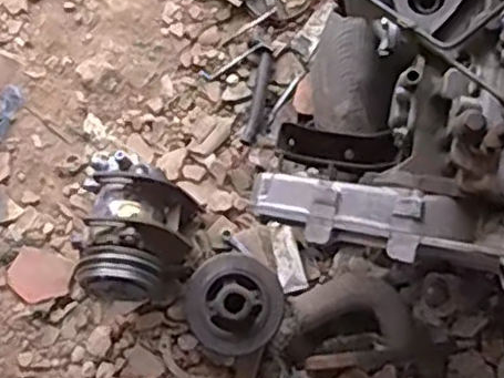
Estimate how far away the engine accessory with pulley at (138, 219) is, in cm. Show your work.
Opposite edges: (125, 153), (125, 302)
True size ≈ 23.8 cm
Size in pixels = 302 - 153 = 149 px
Focal length ≈ 740 px
Depth = focal length × true size / size in pixels = 740 × 23.8 / 149 = 118.2 cm
